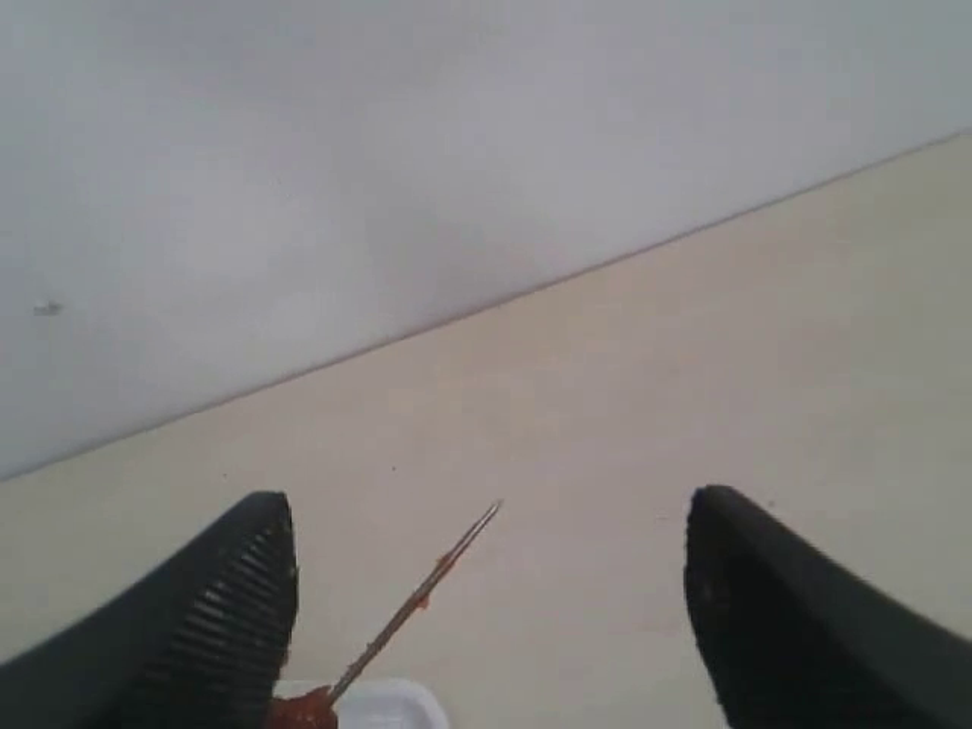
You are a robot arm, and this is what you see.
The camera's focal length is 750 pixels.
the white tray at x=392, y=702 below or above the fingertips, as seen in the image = below
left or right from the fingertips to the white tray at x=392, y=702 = left
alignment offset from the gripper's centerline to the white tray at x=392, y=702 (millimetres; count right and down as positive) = (-40, 197)
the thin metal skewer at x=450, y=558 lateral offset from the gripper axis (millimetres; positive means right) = -16
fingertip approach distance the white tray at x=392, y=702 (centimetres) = 15.8
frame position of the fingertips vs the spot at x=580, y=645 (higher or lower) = higher
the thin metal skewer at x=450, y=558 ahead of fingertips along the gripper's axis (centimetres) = 20.9
